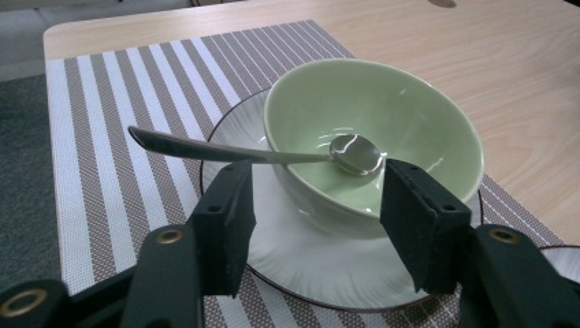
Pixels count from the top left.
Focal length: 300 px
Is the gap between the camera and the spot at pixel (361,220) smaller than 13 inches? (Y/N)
Y
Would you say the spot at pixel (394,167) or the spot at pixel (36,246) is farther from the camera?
The spot at pixel (36,246)
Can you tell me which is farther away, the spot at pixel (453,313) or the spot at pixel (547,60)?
The spot at pixel (547,60)
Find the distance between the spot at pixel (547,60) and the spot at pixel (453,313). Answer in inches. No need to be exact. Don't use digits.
Fifteen inches
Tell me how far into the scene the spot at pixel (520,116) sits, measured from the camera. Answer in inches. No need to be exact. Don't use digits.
Twelve inches
